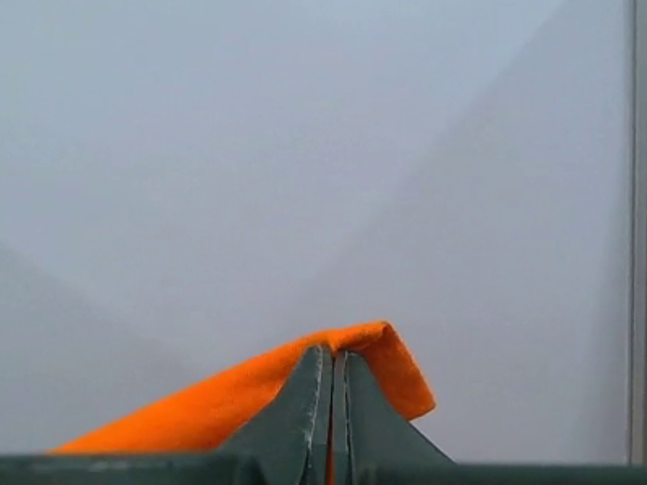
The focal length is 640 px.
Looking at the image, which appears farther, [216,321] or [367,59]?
[216,321]

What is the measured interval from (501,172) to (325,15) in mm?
276

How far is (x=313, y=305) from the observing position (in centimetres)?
82.9

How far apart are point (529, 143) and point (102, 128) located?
0.519m

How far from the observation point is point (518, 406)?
829 mm

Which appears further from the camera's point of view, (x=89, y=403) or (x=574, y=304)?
(x=89, y=403)

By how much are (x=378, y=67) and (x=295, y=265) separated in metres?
0.263

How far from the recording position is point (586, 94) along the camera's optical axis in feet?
2.384

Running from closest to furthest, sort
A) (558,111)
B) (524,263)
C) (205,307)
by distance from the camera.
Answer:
(558,111), (524,263), (205,307)

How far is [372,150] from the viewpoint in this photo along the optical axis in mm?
772

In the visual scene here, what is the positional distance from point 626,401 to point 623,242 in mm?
217

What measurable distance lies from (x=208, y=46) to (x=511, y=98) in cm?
36.0

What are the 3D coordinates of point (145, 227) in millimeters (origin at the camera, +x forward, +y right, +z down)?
(828, -229, -18)

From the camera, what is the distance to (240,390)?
152mm

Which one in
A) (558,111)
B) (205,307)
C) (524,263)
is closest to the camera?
(558,111)

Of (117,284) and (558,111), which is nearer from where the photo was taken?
(558,111)

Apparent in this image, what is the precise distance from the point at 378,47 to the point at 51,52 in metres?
0.394

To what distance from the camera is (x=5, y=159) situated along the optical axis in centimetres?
82.4

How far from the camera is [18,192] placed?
0.833 meters

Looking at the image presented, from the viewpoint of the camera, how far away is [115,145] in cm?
80.5

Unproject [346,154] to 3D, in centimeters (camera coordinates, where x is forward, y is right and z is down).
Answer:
(77.7, 2.8, -10.5)

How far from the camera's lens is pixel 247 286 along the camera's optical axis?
83.3cm

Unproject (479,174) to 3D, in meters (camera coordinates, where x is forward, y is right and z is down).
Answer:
(0.764, 0.188, -0.081)
